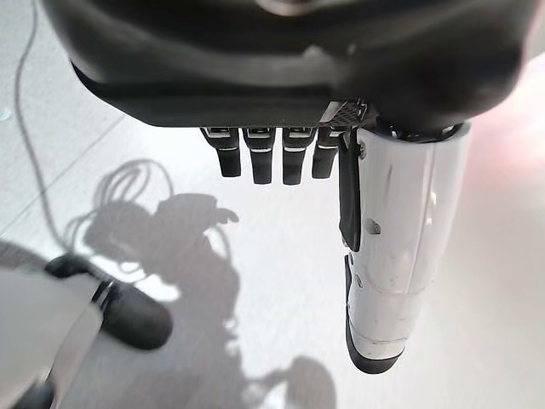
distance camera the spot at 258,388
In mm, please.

roughly 374 mm

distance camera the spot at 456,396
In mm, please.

roughly 553 mm

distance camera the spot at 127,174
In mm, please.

roughly 359 mm

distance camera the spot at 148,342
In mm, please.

roughly 320 mm

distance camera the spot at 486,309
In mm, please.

roughly 673 mm

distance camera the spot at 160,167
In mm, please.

roughly 380 mm

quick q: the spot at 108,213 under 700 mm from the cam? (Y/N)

Y

